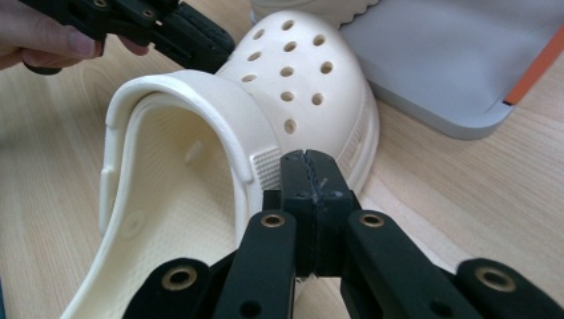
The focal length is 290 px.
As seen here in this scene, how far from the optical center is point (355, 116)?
0.529ft

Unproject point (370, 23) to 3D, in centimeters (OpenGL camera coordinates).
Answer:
(7.7, 11.7, -24.9)

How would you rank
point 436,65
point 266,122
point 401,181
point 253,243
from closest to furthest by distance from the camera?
point 253,243
point 266,122
point 401,181
point 436,65

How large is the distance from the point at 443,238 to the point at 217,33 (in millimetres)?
176

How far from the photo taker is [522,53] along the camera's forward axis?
0.643 ft

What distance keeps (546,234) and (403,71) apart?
0.13 metres

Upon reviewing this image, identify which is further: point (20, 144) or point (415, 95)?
point (20, 144)

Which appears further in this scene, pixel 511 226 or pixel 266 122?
pixel 511 226

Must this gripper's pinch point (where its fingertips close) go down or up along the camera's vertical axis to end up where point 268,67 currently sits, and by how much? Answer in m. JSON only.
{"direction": "up", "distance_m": 0.058}

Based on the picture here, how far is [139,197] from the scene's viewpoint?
0.16m

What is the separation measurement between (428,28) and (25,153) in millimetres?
376

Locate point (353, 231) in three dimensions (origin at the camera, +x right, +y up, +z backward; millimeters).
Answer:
(17, -17, -69)

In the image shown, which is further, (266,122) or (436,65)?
(436,65)

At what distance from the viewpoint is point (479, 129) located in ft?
0.57

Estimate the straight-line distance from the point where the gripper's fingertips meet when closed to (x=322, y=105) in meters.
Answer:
0.05

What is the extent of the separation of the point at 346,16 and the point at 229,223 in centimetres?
19.3

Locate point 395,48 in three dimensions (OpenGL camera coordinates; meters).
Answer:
(0.090, 0.087, -0.226)

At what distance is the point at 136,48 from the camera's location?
18.4cm

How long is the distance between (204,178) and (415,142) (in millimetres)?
140

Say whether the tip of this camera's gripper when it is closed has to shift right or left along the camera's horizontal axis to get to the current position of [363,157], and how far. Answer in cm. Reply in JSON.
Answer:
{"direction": "right", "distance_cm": 4.2}

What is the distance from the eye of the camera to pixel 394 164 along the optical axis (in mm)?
185

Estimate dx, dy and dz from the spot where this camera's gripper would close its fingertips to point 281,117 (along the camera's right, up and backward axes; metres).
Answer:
(-0.009, 0.026, -0.024)

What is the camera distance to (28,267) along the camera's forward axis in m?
0.21

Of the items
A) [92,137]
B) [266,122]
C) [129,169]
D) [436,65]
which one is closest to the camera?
[266,122]

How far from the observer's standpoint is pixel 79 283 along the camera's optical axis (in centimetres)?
19.0

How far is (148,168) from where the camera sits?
0.521ft

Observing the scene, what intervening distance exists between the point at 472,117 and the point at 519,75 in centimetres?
4.8
